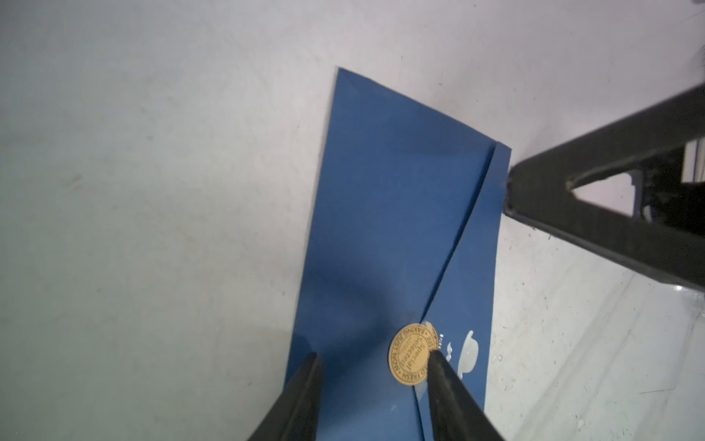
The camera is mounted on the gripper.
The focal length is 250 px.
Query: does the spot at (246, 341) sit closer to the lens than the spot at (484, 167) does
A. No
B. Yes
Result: B
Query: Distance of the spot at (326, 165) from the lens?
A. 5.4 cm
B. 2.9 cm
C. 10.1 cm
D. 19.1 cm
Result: C
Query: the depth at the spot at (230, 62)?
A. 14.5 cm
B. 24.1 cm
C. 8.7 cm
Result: C
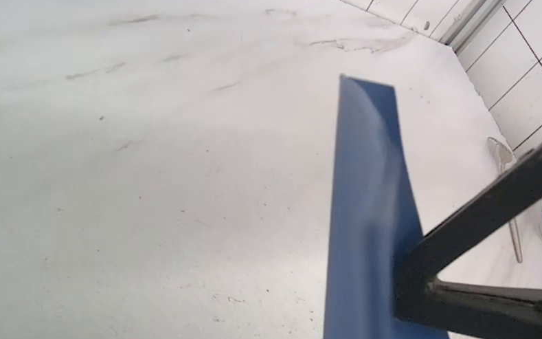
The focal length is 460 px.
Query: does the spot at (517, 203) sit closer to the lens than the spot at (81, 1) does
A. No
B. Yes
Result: B
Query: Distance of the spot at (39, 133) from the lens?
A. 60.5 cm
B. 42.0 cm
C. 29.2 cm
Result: C
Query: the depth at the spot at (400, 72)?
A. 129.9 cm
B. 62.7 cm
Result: B
